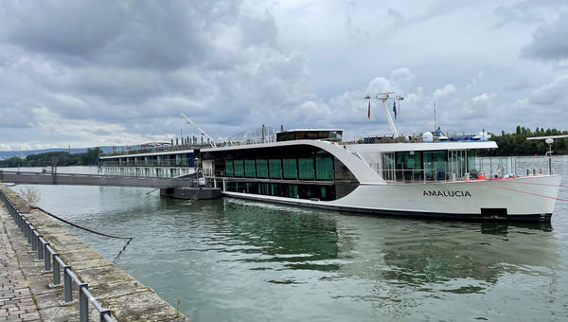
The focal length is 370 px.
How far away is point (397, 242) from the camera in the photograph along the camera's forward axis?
17.0 meters

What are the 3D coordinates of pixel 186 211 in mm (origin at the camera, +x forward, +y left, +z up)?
(30547, 7919, -4133)

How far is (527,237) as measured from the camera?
17.1 meters

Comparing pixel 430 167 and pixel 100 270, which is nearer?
pixel 100 270

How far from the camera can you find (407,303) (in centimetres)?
1039

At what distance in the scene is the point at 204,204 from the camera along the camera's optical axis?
3534 centimetres

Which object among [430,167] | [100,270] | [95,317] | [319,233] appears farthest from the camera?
[430,167]

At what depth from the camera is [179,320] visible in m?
5.57

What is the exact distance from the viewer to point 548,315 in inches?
372

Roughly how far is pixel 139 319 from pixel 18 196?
24.4 metres

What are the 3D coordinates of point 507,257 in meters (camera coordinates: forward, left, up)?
(14.29, -8.55, -3.67)

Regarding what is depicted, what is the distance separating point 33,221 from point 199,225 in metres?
9.61

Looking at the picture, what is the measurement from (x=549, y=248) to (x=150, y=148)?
234 feet

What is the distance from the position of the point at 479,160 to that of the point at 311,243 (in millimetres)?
13794

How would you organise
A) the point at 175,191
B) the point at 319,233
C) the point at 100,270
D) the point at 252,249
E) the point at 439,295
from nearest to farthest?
the point at 100,270 → the point at 439,295 → the point at 252,249 → the point at 319,233 → the point at 175,191

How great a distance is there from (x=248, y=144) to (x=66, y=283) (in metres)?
32.6

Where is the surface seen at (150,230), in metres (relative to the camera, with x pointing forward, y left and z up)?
(22.59, 8.09, -4.20)

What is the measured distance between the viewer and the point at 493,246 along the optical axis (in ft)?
51.9

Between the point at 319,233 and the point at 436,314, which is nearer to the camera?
the point at 436,314

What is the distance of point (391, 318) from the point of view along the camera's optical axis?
9586 millimetres

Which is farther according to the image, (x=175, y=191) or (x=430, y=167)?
(x=175, y=191)

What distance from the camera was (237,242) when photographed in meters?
18.1

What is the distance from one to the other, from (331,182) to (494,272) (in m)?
15.2
